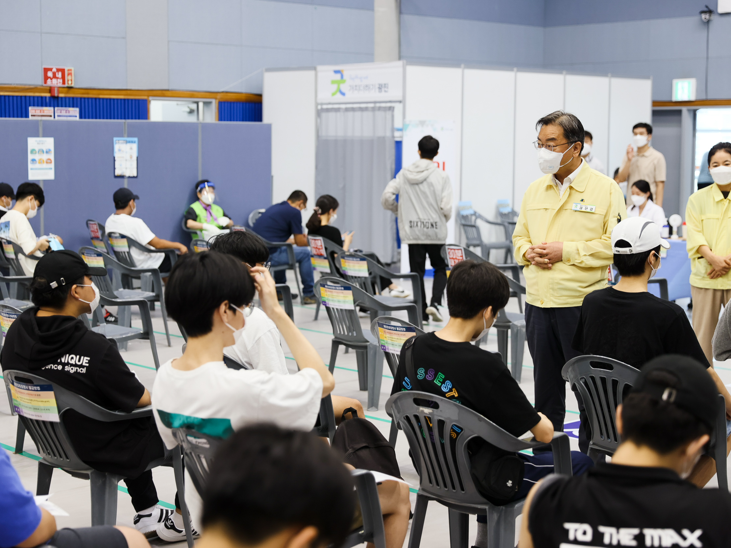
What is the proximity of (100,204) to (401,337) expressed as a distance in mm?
5735

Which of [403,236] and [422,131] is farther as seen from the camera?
[422,131]

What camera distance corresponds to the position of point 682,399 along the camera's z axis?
4.72 feet

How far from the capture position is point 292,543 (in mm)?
1054

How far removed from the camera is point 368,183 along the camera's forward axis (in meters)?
10.8

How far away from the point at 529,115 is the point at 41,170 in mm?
6289

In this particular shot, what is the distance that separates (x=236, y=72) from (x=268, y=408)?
11248mm

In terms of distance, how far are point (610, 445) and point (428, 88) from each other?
7961 millimetres

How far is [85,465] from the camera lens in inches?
112

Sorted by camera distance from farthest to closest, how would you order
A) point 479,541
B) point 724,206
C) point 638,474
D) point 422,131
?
point 422,131 > point 724,206 > point 479,541 > point 638,474

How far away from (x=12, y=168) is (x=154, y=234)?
61.8 inches

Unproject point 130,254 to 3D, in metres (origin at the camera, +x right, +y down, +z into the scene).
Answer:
(-2.14, -0.18, 7.62)

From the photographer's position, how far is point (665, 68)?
14.0m

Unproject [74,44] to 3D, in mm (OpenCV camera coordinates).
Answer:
(-3924, -3103, 11330)

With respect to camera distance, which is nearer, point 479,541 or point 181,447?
point 181,447

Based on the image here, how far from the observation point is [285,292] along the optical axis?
6077 millimetres

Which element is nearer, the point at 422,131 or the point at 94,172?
the point at 94,172

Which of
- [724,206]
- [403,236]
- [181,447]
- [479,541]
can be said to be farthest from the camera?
[403,236]

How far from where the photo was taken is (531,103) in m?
11.3

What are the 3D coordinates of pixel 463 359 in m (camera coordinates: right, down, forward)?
(0.29, 0.25, 2.48)

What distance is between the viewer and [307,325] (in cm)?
745

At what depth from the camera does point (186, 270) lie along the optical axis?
216cm

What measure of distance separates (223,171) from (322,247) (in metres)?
2.67
